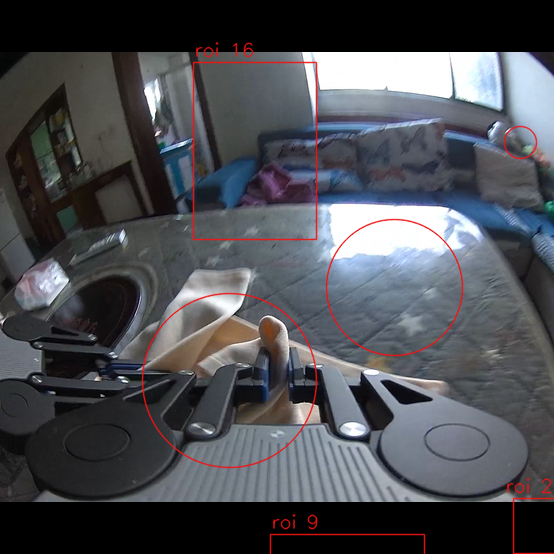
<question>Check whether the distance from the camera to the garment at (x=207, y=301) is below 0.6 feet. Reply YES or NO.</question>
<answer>NO</answer>
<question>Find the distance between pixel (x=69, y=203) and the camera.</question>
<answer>~5.0 feet</answer>
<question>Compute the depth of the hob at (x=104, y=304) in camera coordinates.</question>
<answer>~1.1 feet</answer>
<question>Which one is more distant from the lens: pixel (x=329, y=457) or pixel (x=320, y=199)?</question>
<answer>pixel (x=320, y=199)</answer>
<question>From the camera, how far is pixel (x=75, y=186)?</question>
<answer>~5.7 feet</answer>
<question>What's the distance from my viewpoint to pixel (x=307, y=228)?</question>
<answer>~1.3 feet</answer>
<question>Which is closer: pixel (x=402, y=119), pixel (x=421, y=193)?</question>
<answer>pixel (x=421, y=193)</answer>
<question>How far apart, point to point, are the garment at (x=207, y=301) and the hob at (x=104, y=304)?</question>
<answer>~0.7 feet</answer>
